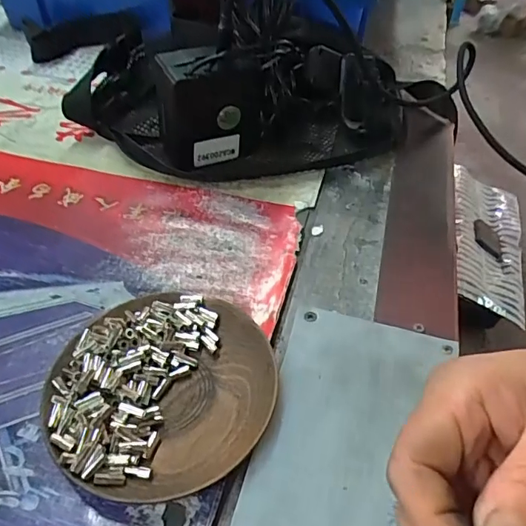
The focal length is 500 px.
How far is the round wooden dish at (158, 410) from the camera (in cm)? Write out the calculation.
Edge pixels: (41, 398), (277, 397)
Physical size: about 12.5 cm
Apparent size = sqrt((277 - 41)^2 + (398 - 397)^2) = 236 px
Distance from the camera = focal length * physical size / apparent size = 500 * 12.5 / 236 = 26.5 cm
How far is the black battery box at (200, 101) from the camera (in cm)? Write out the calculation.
Edge pixels: (207, 47), (207, 166)
Physical size: about 9.6 cm
Apparent size = 166 - 47 = 119 px
Distance from the camera = focal length * physical size / apparent size = 500 * 9.6 / 119 = 40.3 cm
